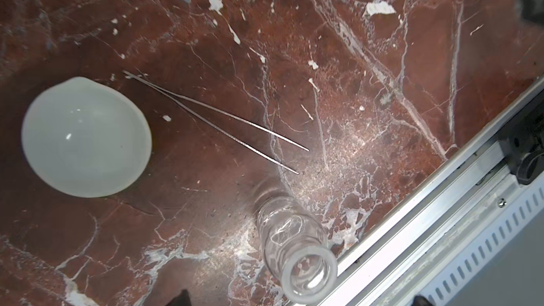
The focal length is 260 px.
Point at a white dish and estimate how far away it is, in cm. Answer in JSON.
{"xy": [84, 127], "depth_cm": 16.2}
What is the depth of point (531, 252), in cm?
31.6
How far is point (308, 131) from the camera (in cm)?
21.9
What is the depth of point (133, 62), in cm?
17.7
